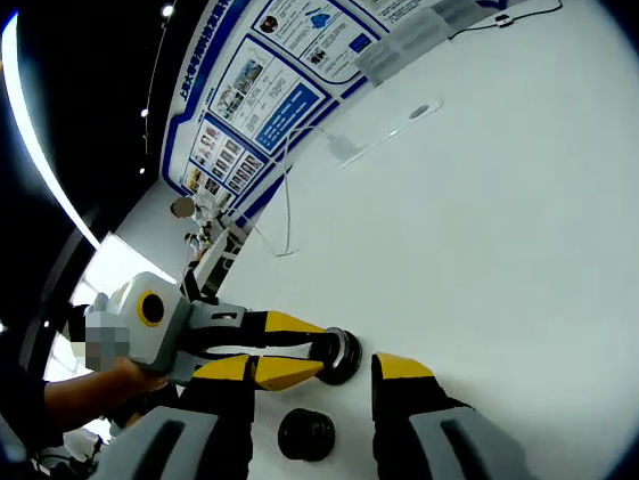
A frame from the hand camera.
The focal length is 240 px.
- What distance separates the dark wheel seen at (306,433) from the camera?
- 0.118 meters
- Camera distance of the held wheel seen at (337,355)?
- 0.151 meters
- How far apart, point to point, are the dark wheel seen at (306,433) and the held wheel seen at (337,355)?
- 0.060 meters
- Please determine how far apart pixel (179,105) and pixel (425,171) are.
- 3.249 meters
